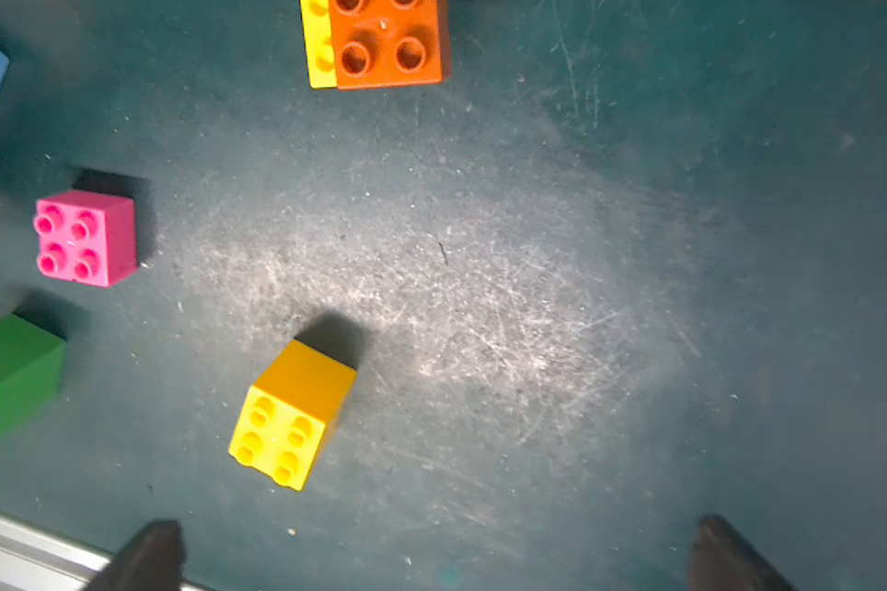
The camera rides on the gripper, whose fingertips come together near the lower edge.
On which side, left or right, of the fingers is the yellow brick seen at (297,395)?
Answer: left
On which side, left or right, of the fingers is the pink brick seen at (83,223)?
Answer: left
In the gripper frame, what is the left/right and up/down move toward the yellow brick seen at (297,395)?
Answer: left 4.7 centimeters and down 8.1 centimeters
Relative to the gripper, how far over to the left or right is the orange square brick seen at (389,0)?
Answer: left 0.8 centimeters
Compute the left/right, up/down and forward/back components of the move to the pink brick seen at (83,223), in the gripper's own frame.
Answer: left 13.7 centimeters, down 3.0 centimeters and forward 16.0 centimeters
